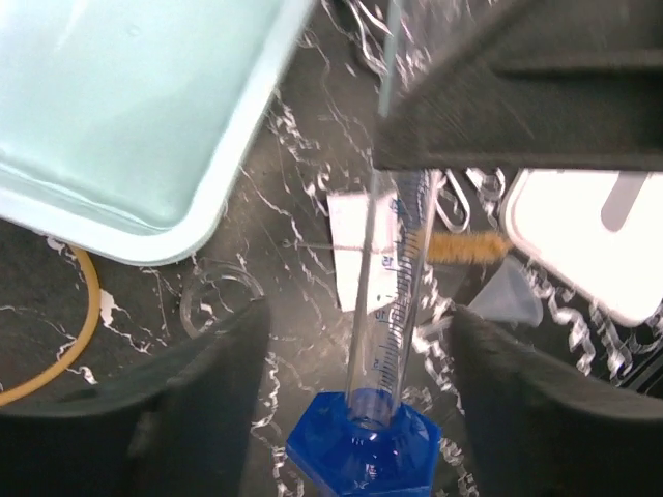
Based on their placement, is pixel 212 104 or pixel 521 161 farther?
pixel 212 104

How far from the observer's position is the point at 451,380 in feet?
1.324

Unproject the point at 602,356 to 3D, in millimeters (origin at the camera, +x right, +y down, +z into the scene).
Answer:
(286, 114, 450)

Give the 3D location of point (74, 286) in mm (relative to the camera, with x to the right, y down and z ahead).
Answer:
(-181, 27, 326)

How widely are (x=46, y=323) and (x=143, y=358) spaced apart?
0.224 feet

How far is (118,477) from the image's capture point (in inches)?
2.47

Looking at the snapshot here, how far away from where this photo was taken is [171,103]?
1.111 feet

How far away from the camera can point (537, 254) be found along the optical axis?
0.415m

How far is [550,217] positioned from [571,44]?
1.160ft

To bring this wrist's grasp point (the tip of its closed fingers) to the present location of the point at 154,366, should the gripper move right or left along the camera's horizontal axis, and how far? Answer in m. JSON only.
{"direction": "left", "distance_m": 0.043}

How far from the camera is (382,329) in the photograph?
0.137m

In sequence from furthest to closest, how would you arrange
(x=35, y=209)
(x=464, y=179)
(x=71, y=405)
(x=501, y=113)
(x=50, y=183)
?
(x=464, y=179), (x=50, y=183), (x=35, y=209), (x=501, y=113), (x=71, y=405)

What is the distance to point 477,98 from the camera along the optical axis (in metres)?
0.106

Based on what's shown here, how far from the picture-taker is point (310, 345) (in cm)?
37.0

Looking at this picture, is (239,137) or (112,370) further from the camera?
(112,370)

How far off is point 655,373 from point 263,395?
16.91 inches

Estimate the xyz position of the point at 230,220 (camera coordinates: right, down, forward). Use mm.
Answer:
(-77, -22, 354)

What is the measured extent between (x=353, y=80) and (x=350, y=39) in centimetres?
3.4

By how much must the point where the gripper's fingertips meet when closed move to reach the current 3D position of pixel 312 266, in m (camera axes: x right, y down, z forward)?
(-0.023, -0.004, 0.221)

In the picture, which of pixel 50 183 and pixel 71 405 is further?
pixel 50 183

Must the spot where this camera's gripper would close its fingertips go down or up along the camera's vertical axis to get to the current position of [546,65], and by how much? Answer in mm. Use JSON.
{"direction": "up", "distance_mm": 62}

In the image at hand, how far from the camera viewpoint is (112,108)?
0.329 metres

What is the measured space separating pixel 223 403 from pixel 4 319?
28.9 cm

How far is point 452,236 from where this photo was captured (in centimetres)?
38.6

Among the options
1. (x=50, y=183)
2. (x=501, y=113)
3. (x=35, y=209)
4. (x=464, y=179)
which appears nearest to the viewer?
(x=501, y=113)

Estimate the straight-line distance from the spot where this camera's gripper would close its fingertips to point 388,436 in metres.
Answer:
0.045
